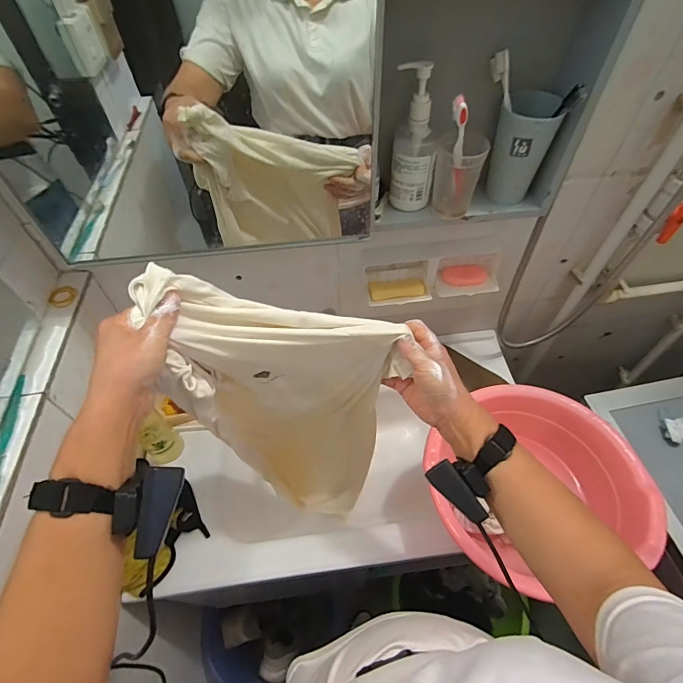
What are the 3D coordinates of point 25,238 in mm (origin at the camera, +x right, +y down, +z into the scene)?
(-477, -154, 610)

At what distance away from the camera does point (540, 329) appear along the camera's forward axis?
0.92 m

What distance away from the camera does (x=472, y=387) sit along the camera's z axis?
2.895 feet

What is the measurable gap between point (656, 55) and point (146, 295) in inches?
27.55

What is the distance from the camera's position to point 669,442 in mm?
682

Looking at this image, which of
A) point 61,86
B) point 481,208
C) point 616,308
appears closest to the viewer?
point 481,208

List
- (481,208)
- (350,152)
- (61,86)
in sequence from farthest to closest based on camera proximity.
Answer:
(61,86)
(350,152)
(481,208)

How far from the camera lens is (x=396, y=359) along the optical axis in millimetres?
460

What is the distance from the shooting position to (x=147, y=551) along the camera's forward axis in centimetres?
31.1

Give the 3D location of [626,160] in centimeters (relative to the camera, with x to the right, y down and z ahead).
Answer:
(45.6, -28.7, 62.8)

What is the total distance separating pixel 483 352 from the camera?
3.058 ft

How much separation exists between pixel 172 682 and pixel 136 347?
0.81 meters

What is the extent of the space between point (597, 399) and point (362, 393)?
525 mm

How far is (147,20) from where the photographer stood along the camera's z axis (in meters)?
1.42

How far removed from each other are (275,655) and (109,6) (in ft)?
5.08

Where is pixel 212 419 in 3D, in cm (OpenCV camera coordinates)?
(-15.3, 9.5, 46.8)

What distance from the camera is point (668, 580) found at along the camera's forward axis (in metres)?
0.59

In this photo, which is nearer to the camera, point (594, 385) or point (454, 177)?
point (454, 177)

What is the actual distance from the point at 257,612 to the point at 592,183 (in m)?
1.27

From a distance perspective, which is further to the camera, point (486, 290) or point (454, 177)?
point (486, 290)

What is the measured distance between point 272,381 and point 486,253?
505mm

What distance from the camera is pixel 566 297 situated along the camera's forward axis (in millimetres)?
866

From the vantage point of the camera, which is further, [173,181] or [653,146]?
[173,181]
